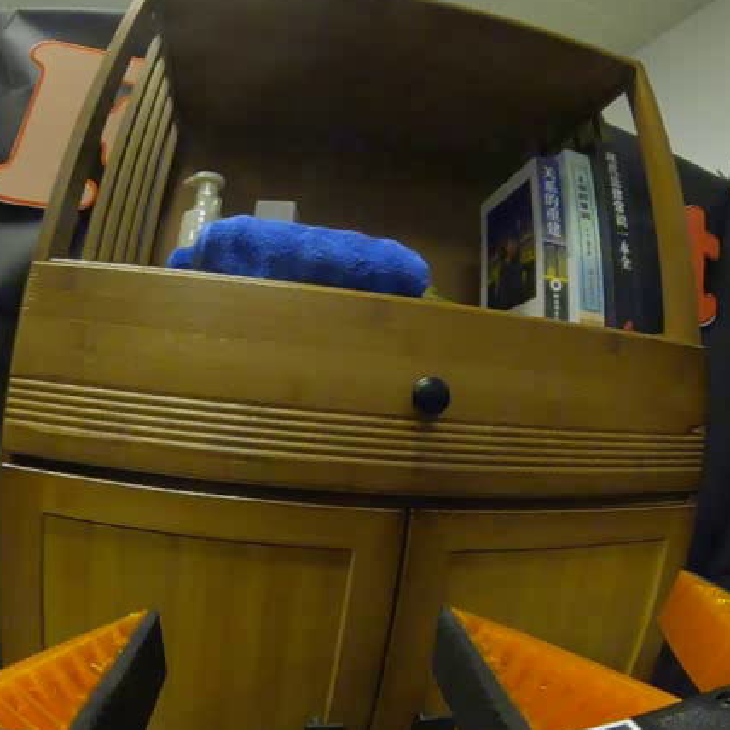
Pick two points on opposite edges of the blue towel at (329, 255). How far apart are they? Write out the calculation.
Physical span ≈ 17.2 cm
Edge pixels: (193, 240), (428, 267)
Apparent span = √((428 - 193)² + (267 - 240)²) = 237 px
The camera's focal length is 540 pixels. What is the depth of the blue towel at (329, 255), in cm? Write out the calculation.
Distance from the camera = focal length × physical span / apparent span = 540 × 17.2 / 237 = 39.2 cm
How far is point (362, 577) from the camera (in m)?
0.33
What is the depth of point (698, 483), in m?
0.35
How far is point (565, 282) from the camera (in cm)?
47.8
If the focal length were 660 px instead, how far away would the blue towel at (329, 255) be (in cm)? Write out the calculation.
Distance from the camera = focal length × physical span / apparent span = 660 × 17.2 / 237 = 47.9 cm
